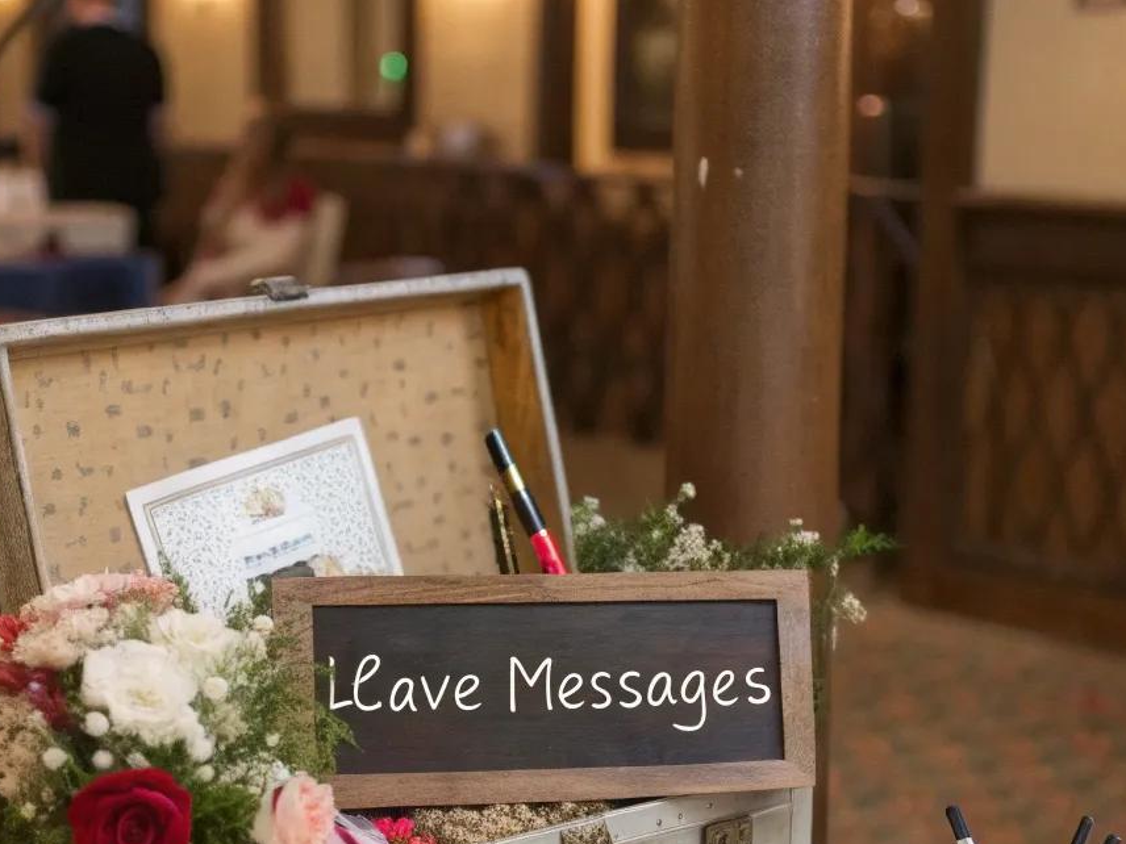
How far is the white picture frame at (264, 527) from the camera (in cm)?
166.5
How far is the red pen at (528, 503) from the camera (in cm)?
161.2
